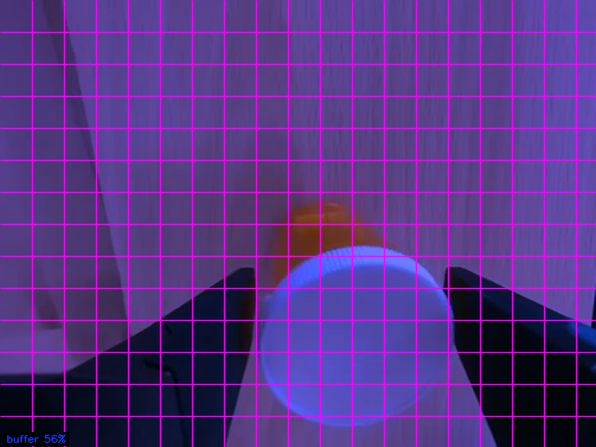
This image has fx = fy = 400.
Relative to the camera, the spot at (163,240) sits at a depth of 15.2 cm.
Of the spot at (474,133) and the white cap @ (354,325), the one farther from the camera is the spot at (474,133).
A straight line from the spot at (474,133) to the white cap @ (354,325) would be 10.2 cm long.
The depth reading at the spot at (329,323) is 8.4 cm.
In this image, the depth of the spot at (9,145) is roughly 18.6 cm.
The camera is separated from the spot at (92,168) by 19.1 cm.
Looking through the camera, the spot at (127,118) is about 14.1 cm away.
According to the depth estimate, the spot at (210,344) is 7.1 cm from the camera.
